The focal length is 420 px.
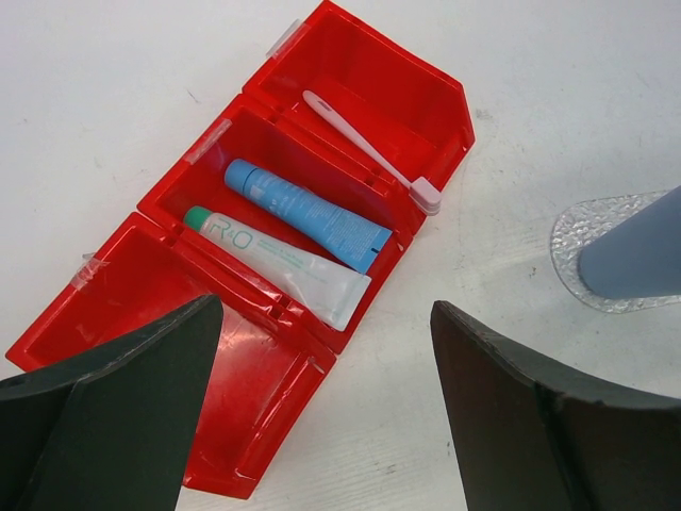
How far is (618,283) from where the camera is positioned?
0.356 m

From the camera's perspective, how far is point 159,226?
289 mm

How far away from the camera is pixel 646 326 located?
0.402 meters

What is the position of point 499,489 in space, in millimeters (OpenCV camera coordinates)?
(34, 48, 86)

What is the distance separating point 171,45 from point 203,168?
0.184m

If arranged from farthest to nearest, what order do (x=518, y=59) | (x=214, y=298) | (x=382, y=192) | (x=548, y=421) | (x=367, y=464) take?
(x=518, y=59) → (x=367, y=464) → (x=382, y=192) → (x=214, y=298) → (x=548, y=421)

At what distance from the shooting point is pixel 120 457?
8.4 centimetres

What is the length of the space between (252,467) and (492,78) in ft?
1.463

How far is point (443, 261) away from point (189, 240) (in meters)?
0.227

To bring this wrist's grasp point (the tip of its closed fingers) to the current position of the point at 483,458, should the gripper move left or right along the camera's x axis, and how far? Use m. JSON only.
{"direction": "right", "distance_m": 0.038}

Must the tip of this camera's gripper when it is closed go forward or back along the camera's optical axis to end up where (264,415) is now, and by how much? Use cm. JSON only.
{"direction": "forward", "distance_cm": 15.8}

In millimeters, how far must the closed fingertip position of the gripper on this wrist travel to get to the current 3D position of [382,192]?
183

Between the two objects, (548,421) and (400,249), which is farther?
(400,249)

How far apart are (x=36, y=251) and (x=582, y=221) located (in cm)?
50.7

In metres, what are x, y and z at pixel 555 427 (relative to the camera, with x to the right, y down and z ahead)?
(0.034, 0.026, 0.064)

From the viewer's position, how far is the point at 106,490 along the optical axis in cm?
8.0

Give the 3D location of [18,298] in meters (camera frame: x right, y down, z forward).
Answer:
(-0.259, 0.031, 0.335)

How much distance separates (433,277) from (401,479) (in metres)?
0.174

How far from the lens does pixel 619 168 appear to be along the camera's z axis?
1.465 feet

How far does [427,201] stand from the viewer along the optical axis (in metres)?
0.329

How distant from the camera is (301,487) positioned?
327 mm

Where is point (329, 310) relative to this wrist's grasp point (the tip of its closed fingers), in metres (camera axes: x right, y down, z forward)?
(-0.002, 0.021, 0.167)

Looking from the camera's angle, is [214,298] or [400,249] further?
[400,249]

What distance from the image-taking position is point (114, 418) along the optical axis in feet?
0.268

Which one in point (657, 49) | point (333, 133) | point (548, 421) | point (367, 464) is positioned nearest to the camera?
point (548, 421)

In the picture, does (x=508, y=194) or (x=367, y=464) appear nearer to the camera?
(x=367, y=464)

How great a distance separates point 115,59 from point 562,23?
49.7 centimetres
